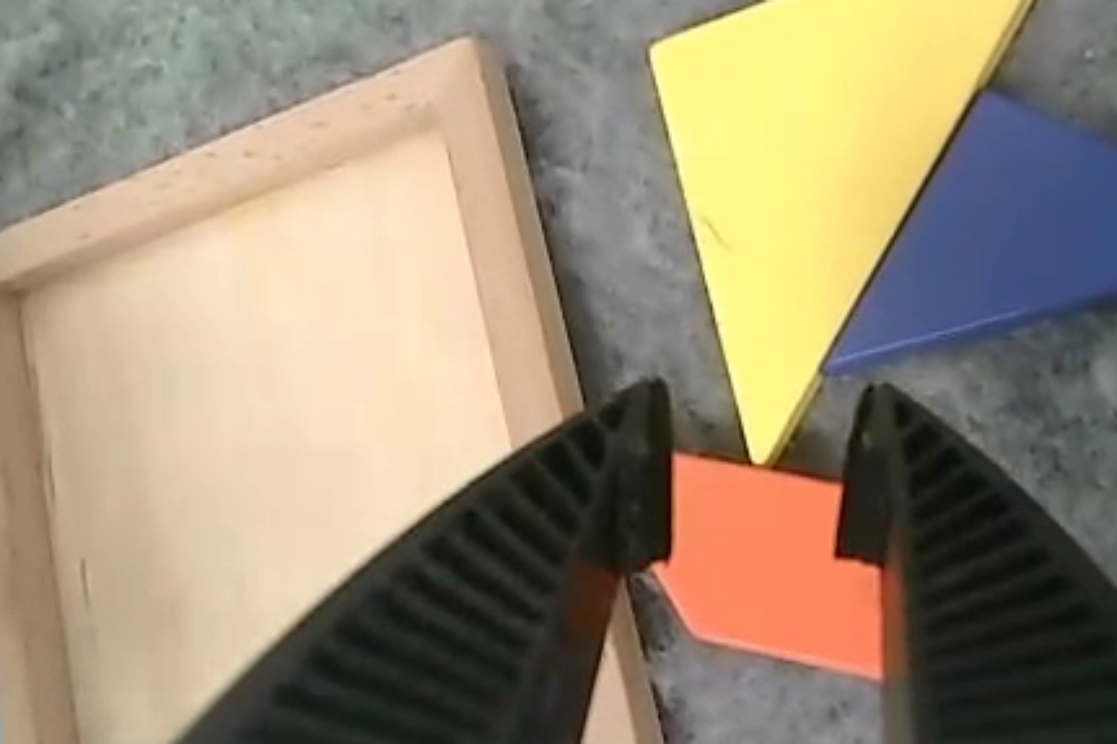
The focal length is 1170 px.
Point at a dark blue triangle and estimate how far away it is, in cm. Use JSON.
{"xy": [1035, 221], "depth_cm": 16.5}
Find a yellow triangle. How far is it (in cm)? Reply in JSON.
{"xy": [812, 104], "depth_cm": 17.9}
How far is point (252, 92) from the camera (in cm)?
22.4
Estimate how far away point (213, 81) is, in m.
0.228
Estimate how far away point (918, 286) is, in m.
0.170
